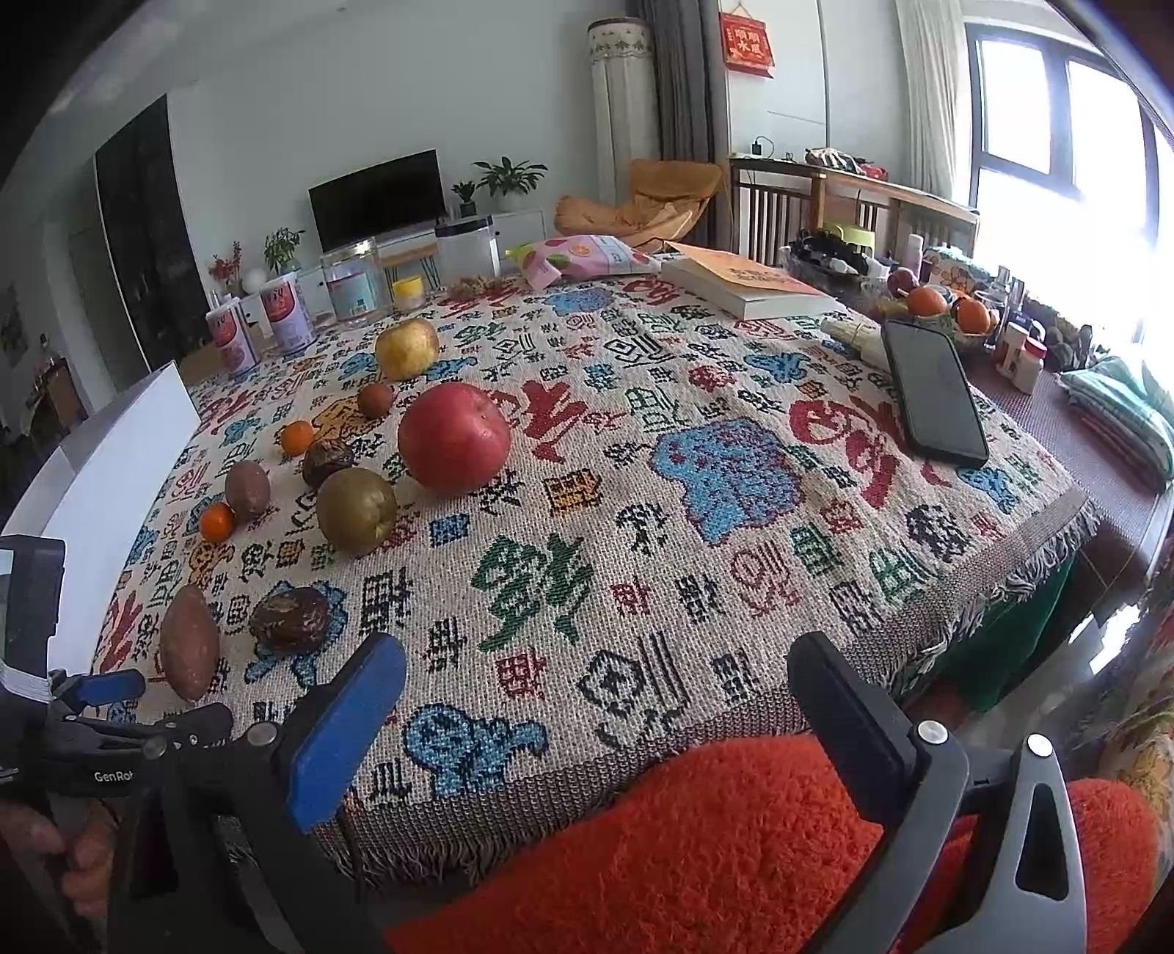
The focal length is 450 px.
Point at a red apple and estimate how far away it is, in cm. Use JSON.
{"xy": [453, 437], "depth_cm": 23.4}
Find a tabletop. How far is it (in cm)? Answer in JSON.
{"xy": [661, 558], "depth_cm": 22.4}
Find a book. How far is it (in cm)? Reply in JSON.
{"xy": [742, 281], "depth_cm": 45.0}
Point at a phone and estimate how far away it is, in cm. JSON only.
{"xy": [932, 391], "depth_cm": 28.5}
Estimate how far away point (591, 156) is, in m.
2.350
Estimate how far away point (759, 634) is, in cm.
18.6
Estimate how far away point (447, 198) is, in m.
2.309
